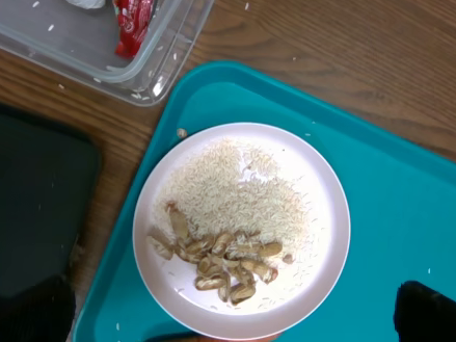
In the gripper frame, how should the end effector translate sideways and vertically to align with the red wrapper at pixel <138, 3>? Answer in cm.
left 7, then up 8
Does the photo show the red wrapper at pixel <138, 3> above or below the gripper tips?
above
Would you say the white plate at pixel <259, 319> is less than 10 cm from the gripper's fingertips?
no
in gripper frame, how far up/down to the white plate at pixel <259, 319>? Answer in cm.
down 18
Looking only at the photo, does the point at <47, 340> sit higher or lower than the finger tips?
lower
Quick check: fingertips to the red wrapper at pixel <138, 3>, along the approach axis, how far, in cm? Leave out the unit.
21
